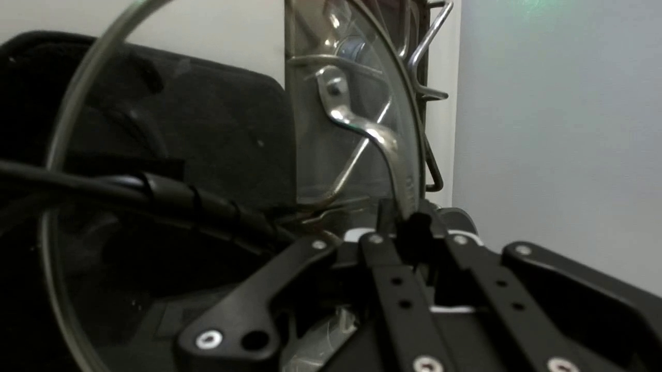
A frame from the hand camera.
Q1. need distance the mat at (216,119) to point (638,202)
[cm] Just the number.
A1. 45.1

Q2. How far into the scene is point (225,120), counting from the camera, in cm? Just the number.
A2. 21.8

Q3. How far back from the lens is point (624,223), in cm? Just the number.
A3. 42.6

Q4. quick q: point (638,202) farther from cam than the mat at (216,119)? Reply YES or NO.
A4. YES

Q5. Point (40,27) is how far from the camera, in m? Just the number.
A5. 0.150

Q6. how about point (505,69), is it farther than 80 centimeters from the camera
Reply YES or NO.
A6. NO

